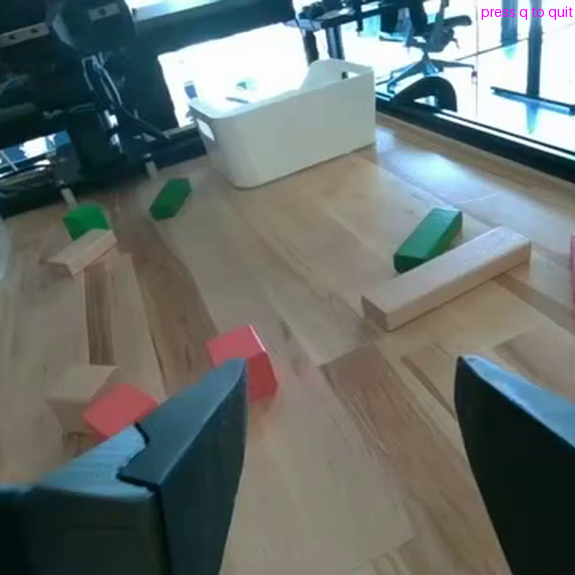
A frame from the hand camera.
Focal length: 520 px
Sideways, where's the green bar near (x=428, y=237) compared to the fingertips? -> 7.7 cm right to line up with the green bar near (x=428, y=237).
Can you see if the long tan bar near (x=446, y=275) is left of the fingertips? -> nope
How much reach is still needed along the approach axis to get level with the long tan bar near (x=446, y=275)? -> Estimated 22.4 cm.
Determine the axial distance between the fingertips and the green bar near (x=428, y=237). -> Around 27.4 cm forward.
